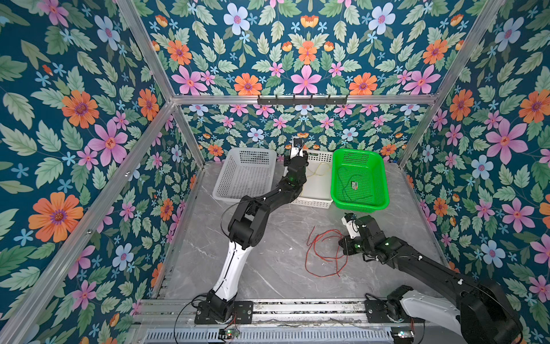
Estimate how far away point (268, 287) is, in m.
0.809
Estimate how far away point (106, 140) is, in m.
0.642
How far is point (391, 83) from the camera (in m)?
0.906
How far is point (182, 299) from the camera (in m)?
0.784
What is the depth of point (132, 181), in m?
0.747
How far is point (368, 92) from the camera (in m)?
0.939
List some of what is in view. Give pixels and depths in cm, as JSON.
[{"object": "green cable", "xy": [344, 189], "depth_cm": 109.4}, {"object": "black hook bar", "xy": [311, 101], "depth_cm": 93.2}, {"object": "aluminium base rail", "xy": [147, 313], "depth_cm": 76.7}]
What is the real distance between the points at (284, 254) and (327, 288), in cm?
21.6
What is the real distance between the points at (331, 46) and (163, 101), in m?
0.736
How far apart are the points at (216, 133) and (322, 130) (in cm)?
55.7
